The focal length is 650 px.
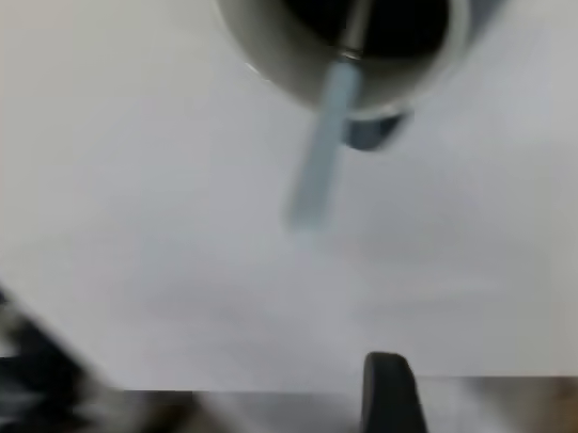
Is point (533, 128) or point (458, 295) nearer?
point (533, 128)

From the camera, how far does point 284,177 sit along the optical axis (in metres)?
0.41

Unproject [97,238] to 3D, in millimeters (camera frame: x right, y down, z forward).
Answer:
(-170, 20, 575)

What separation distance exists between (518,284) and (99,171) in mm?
310

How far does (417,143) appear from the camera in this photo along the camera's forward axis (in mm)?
344

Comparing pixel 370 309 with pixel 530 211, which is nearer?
pixel 530 211

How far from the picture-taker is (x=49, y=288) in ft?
2.30

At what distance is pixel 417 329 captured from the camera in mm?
462

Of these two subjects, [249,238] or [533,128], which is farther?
[249,238]

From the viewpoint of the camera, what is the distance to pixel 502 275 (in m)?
0.39

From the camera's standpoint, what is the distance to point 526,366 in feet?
1.44

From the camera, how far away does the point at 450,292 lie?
0.42 metres

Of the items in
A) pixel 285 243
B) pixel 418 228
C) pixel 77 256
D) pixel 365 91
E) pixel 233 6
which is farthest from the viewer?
pixel 77 256

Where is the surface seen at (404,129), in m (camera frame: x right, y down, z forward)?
(0.060, -0.045, 0.341)

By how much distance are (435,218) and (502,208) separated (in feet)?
0.13

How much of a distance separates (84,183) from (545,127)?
35.5 cm

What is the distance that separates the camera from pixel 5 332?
1204 millimetres

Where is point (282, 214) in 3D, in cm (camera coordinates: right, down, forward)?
(-0.4, -0.1, 43.7)

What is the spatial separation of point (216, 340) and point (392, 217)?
0.28 meters

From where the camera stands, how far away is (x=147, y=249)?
1.805ft

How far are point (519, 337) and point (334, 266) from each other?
12.7 centimetres

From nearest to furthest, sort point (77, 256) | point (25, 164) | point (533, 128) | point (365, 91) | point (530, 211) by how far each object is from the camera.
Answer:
point (365, 91)
point (533, 128)
point (530, 211)
point (25, 164)
point (77, 256)

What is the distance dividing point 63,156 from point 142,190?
2.84 inches
